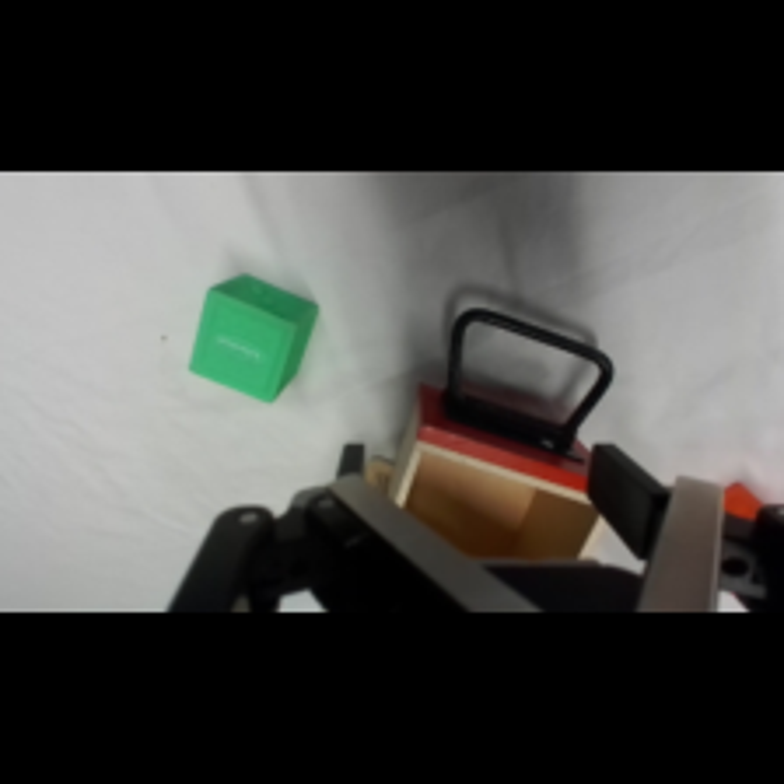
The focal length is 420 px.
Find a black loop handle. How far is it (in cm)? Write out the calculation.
Position in the image: (551, 435)
Edge pixels: (448, 357), (594, 405)
Apparent size = sqrt((594 - 448)^2 + (405 - 357)^2) = 154 px
Physical size ≈ 9.6 cm
Depth = focal length * physical size / apparent size = 420 * 9.6 / 154 = 26.2 cm
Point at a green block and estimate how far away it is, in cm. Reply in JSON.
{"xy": [253, 337], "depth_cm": 24.9}
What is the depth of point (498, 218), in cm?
25.7
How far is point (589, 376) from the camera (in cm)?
28.7
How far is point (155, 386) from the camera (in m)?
0.324
